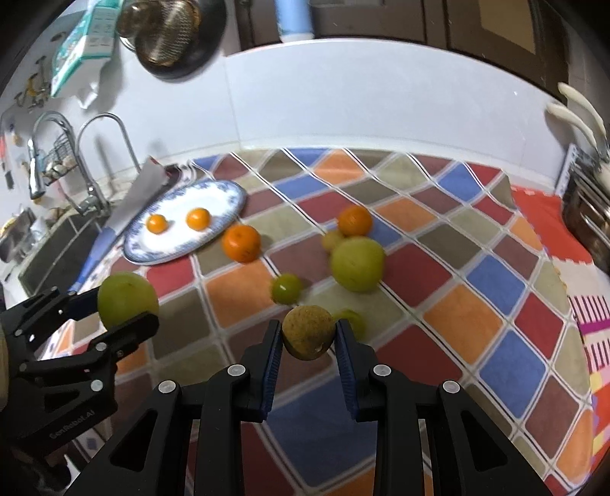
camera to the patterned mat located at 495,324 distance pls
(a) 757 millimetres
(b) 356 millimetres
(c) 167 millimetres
(c)
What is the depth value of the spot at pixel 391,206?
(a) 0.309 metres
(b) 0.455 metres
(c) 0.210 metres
(a)
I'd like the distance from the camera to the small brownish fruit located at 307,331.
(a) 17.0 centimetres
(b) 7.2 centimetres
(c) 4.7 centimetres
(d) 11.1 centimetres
(d)
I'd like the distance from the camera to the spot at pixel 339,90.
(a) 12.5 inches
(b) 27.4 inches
(a)
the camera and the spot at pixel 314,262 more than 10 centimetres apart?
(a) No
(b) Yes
(b)
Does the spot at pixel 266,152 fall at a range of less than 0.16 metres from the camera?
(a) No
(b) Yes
(a)
